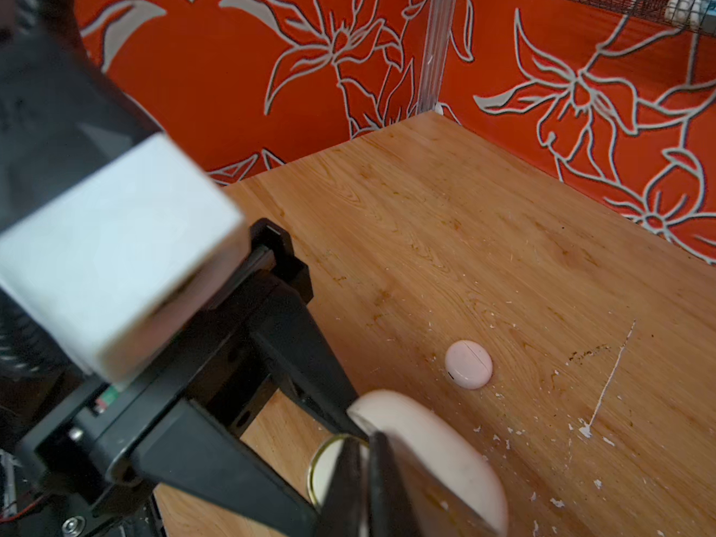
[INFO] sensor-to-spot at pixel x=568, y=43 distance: 58.2 cm
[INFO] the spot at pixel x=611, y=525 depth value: 31.3 cm
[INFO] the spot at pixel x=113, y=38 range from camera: 45.6 cm
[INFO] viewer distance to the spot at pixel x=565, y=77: 60.6 cm
